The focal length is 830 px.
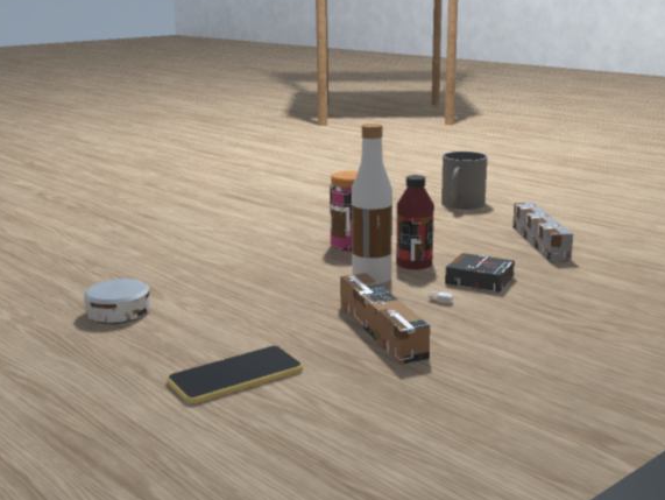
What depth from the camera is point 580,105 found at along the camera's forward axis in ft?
9.169

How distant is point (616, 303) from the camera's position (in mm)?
1142

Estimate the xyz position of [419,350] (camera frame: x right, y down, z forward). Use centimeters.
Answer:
(10.4, 11.8, 98.1)

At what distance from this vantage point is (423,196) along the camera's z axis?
1259 millimetres

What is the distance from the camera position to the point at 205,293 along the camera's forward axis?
1.205 m

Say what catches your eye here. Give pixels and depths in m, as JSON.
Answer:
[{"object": "mug", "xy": [464, 180], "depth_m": 1.581}]

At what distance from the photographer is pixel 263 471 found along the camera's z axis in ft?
2.547

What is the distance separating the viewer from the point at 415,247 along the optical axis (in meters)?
1.272

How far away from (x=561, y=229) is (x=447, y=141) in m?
0.953

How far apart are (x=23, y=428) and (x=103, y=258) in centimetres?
53.0

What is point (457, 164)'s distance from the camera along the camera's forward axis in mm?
1576

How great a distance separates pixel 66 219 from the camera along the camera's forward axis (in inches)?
61.84

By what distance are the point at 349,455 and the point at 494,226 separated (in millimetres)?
783

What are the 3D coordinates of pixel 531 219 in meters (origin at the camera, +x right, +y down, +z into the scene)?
(0.333, -0.051, 1.378)
